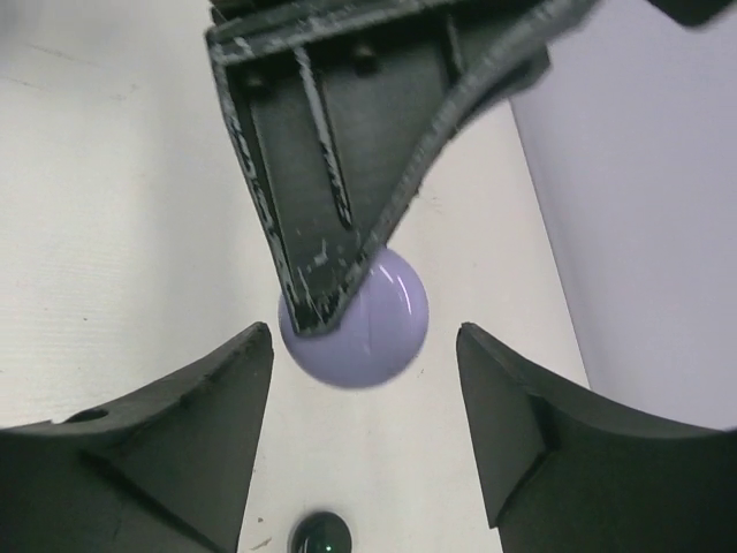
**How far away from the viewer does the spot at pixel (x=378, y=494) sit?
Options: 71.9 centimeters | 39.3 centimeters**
39.3 centimeters

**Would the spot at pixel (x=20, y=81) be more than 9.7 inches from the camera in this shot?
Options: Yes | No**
Yes

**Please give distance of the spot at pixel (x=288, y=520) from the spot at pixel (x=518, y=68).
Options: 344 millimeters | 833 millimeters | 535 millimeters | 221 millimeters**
344 millimeters

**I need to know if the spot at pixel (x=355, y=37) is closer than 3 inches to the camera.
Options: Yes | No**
No

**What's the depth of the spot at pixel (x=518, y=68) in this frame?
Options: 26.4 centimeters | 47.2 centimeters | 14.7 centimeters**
14.7 centimeters

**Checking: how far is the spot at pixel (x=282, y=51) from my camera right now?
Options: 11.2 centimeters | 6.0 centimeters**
11.2 centimeters

